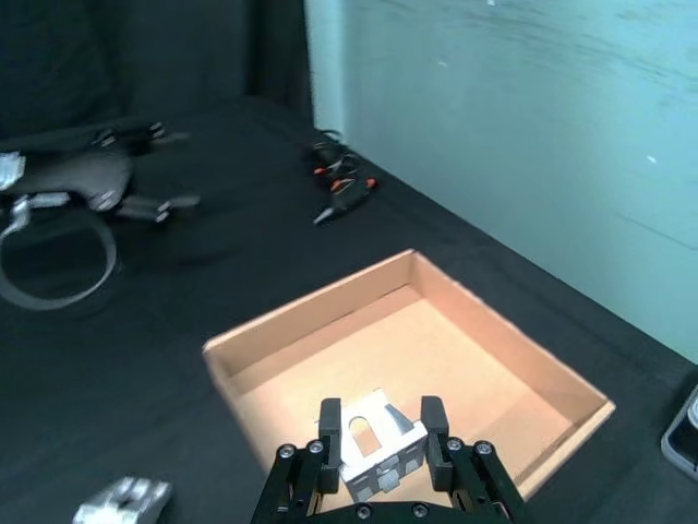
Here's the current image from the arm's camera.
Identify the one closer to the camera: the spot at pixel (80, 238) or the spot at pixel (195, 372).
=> the spot at pixel (195, 372)
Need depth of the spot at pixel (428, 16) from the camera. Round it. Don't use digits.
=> seventy-nine centimetres
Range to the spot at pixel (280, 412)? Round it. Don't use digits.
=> thirty-one centimetres
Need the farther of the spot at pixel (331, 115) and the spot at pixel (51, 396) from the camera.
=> the spot at pixel (331, 115)
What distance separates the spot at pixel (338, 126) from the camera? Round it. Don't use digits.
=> one hundred fifteen centimetres
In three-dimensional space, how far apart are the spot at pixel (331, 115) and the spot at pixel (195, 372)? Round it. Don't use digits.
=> ninety-three centimetres
